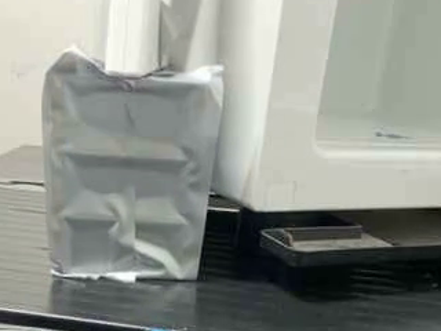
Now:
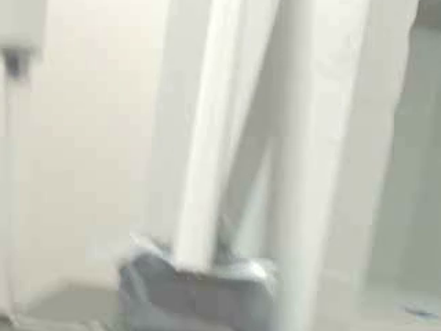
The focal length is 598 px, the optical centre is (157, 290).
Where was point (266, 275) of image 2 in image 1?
[211, 77]
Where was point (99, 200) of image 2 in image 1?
hidden
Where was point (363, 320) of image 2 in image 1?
[327, 141]
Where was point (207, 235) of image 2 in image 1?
[142, 32]
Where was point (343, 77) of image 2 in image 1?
out of view
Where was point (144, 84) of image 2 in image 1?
out of view
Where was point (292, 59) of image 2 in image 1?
out of view
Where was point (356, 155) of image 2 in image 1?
out of view
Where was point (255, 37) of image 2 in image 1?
out of view
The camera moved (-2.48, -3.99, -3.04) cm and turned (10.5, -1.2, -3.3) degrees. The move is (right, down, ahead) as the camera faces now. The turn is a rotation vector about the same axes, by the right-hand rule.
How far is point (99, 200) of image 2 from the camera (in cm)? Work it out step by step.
In image 1: hidden, so can't triangulate
Depth by eye ~ 127.9 cm
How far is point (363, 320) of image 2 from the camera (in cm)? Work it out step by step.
In image 1: (327, 141)
Lens distortion: small
With the camera's turn undone = (327, 141) rotated by (-10.5, 1.2, 3.3) degrees = (341, 263)
Shift in y = 263 - 320 = -57 px
Pixels from centre = 263 - 290 = -27 px
Depth = (focal length * move down - pixels from centre * move ahead) / shift = (598 * (-3.99) - (-27) * (-3.04)) / (-57) = (-2386.02 - 82.08) / (-57) = -2468.1 / (-57) = 43.3 cm
